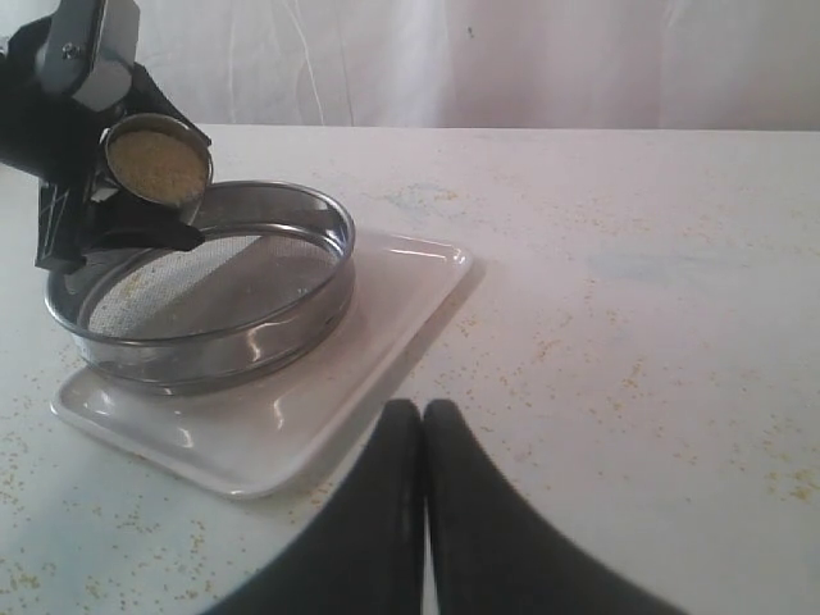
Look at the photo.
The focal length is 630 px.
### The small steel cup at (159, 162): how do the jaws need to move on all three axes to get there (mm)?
left by 140 / up by 11 / forward by 264

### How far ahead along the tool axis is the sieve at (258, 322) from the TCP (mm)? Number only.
232

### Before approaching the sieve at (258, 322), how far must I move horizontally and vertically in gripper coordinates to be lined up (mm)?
left by 85 / down by 75

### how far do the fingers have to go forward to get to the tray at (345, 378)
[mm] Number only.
243

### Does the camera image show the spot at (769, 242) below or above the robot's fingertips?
above

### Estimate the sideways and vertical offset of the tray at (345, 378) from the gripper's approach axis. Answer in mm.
left by 38 / down by 118

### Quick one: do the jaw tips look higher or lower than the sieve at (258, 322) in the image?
lower

